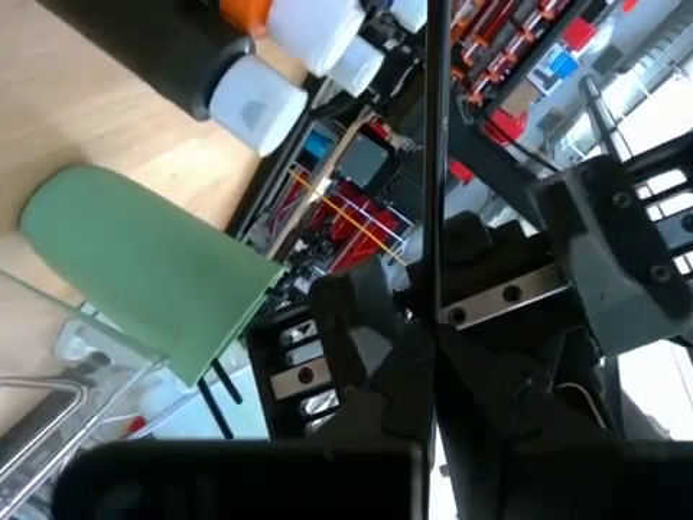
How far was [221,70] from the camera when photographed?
0.487 feet

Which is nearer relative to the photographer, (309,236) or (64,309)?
(64,309)

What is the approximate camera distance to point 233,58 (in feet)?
0.488

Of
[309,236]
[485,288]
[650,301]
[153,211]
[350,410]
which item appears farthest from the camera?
[309,236]

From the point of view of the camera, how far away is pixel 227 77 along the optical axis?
148mm

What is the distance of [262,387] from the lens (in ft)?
0.596

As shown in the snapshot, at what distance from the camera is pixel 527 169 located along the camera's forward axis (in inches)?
20.56

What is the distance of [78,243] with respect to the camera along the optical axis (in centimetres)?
24.3

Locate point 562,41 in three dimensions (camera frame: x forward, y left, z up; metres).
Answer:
(1.842, -0.887, 0.898)

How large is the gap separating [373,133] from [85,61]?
6.370ft

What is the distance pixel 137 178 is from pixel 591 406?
12.43 inches

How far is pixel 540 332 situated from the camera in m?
0.157

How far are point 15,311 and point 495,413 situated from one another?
20.1 centimetres

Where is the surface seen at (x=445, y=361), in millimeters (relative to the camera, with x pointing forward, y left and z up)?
(84, -18, -19)

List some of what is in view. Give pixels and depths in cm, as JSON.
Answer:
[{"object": "thin dark brush", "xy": [432, 172], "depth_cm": 10.1}]

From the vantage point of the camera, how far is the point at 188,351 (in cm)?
24.0

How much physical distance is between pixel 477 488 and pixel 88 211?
24.0 centimetres

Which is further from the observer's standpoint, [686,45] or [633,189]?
[686,45]
